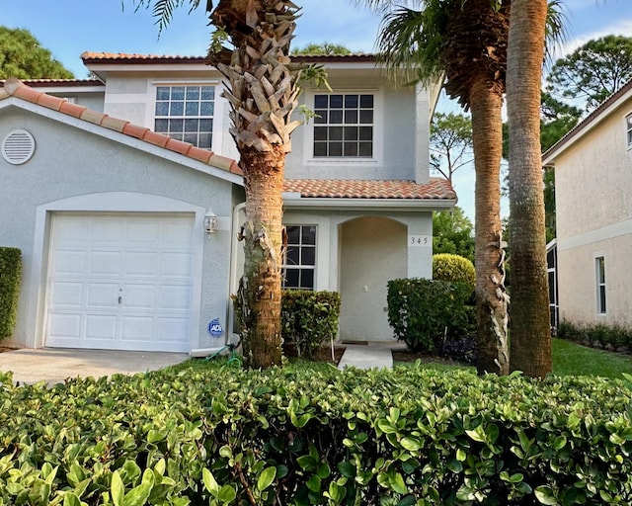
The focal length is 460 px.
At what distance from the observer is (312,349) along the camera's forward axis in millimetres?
10477

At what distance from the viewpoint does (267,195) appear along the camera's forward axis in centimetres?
609

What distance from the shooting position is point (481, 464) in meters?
2.55

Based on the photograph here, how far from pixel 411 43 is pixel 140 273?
7.89 meters

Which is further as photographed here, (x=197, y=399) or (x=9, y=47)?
(x=9, y=47)

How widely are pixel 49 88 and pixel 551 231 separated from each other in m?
29.5

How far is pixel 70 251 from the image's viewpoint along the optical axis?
1095 centimetres

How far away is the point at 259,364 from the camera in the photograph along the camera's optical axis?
5.86 m

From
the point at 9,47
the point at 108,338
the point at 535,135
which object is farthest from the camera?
the point at 9,47

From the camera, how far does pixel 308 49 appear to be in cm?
3328

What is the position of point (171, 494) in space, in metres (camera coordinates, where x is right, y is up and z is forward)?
(-0.66, -1.11, 2.11)

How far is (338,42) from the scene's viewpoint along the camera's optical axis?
34.2 meters

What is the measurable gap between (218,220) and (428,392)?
8195mm

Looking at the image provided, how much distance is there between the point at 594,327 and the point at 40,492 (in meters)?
18.0

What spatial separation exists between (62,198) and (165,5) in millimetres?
5330

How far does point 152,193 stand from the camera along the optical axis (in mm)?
10656

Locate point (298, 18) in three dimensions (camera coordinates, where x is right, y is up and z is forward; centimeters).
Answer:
(-25, 335, 657)

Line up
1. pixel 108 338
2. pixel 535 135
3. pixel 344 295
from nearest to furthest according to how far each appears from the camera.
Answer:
pixel 535 135, pixel 108 338, pixel 344 295

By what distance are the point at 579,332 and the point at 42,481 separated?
19283 millimetres

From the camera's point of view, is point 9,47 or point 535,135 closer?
point 535,135

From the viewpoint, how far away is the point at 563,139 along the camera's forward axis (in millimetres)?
18625

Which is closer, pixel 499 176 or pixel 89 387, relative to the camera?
pixel 89 387

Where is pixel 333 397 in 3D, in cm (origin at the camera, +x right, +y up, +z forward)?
(11, -90, 285)
